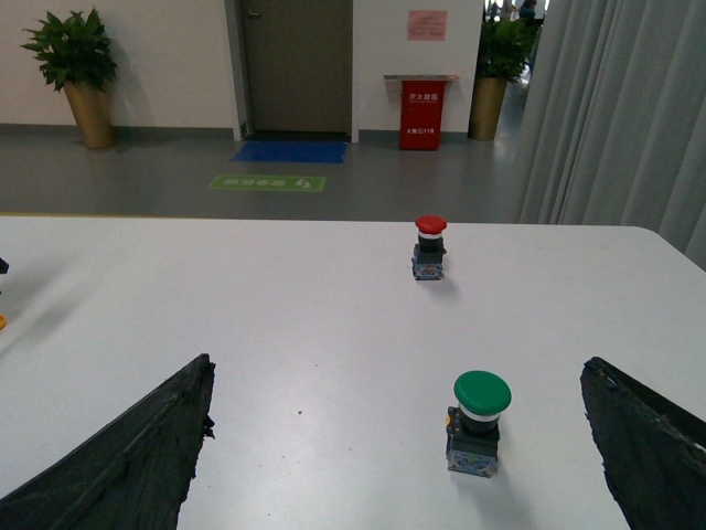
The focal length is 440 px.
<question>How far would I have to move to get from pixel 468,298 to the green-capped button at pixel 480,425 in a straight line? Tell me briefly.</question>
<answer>Estimated: 243 millimetres.</answer>
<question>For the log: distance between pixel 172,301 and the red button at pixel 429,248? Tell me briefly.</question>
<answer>That's roughly 313 millimetres.</answer>
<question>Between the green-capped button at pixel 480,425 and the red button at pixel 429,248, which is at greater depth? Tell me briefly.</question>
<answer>The red button lies farther out.</answer>
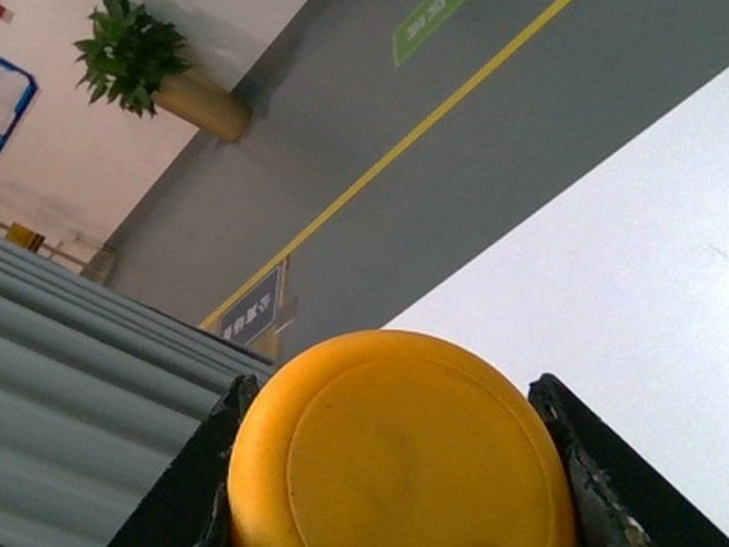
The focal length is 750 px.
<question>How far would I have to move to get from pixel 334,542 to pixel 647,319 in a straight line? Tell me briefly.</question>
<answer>Estimated: 435 millimetres.</answer>
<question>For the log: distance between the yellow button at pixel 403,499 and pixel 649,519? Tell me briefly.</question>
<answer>That's roughly 24 millimetres.</answer>
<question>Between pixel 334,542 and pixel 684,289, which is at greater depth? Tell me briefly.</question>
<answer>Pixel 684,289 lies farther out.</answer>
